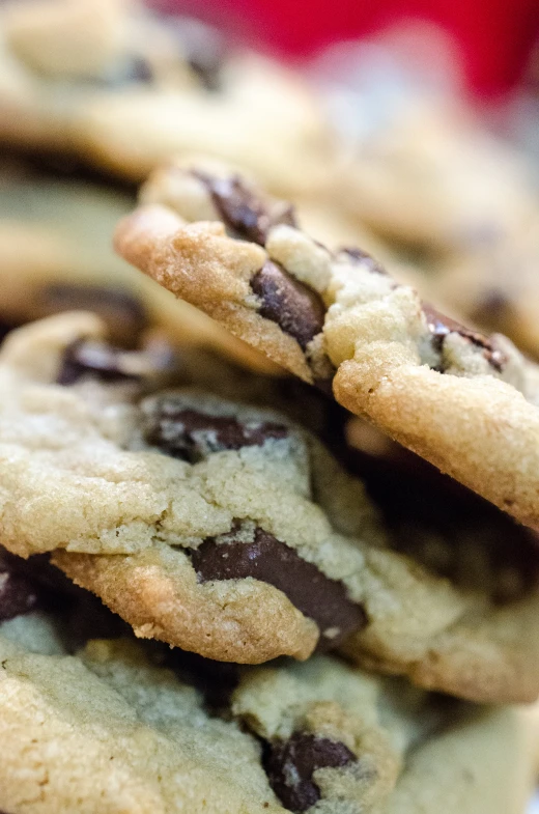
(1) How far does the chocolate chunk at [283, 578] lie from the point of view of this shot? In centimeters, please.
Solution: Close to 9.9cm.
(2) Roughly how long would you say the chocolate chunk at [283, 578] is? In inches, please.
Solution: 0.7in.
